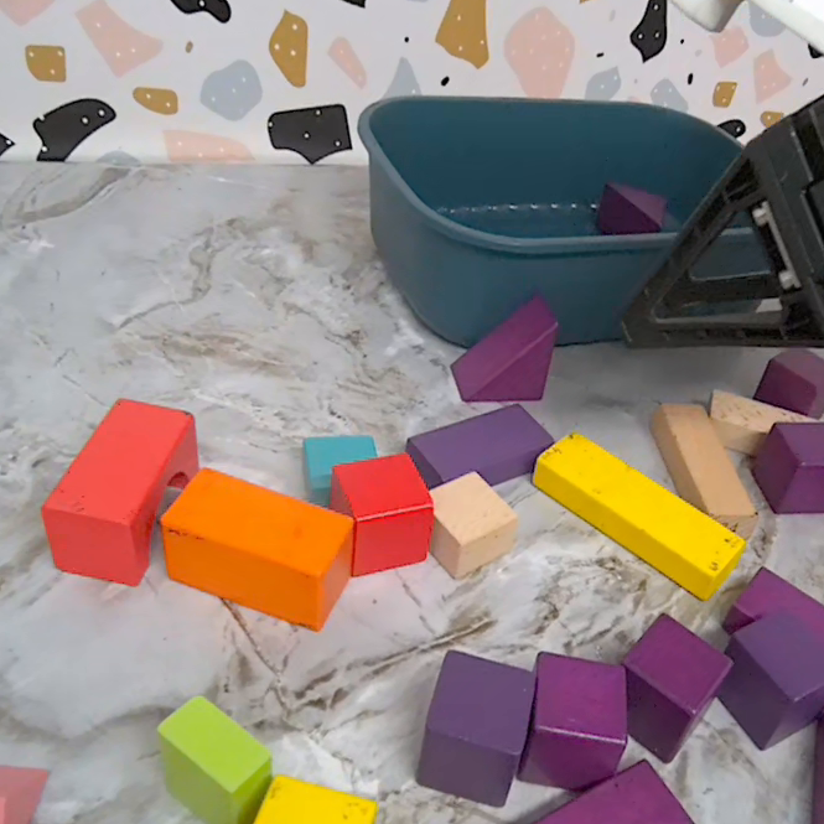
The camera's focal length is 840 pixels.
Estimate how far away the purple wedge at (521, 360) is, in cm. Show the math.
Actual span ≈ 5.0 cm
Edges: (471, 402), (557, 331)
Span in pixels = sqrt((557 - 471)^2 + (402 - 331)^2) = 112 px
Depth = focal length * actual span / span in pixels = 840 * 5.0 / 112 = 37.5 cm
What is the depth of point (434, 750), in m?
0.24
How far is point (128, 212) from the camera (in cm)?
44.5
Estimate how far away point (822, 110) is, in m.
0.25
